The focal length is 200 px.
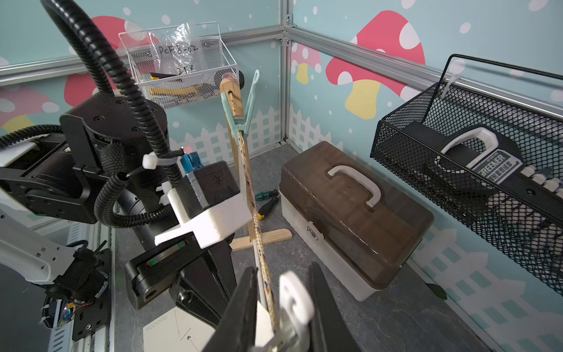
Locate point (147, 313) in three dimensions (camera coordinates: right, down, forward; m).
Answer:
(-0.314, 0.325, 0.479)

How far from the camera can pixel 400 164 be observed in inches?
12.48

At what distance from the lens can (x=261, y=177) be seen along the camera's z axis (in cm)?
77.1

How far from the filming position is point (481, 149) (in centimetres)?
29.5

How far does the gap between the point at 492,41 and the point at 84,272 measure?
0.87m

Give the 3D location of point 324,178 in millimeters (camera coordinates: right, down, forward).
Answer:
(115, 18, 477)

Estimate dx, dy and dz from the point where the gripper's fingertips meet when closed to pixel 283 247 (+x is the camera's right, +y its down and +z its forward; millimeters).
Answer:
(17, 162, 490)

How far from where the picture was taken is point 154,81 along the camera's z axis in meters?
0.45

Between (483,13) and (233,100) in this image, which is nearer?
(233,100)

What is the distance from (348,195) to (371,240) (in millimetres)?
102

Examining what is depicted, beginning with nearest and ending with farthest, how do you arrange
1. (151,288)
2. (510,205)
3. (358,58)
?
(151,288), (510,205), (358,58)

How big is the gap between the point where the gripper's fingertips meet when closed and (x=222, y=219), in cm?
5.1

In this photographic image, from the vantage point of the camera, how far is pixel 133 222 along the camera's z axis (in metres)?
0.17

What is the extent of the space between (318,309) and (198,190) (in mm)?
92

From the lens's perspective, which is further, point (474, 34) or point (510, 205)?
point (474, 34)

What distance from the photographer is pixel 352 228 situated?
388 millimetres

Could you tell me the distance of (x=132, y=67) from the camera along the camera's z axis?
47.1 cm

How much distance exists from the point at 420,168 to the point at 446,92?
0.502ft

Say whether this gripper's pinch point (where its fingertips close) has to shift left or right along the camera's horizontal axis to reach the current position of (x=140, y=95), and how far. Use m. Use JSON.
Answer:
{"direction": "left", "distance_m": 0.081}

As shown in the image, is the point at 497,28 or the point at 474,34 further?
the point at 474,34

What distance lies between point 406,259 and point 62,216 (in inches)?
19.95

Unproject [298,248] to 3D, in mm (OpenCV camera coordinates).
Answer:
(64, 214, 583)

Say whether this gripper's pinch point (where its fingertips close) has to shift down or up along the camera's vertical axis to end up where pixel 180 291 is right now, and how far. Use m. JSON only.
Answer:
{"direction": "down", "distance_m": 0.052}

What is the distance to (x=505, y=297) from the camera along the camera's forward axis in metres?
0.41

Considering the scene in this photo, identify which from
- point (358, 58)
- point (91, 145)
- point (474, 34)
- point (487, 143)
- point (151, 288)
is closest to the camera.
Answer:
point (151, 288)

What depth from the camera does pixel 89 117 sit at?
0.15 metres

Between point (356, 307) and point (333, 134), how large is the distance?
0.48 m
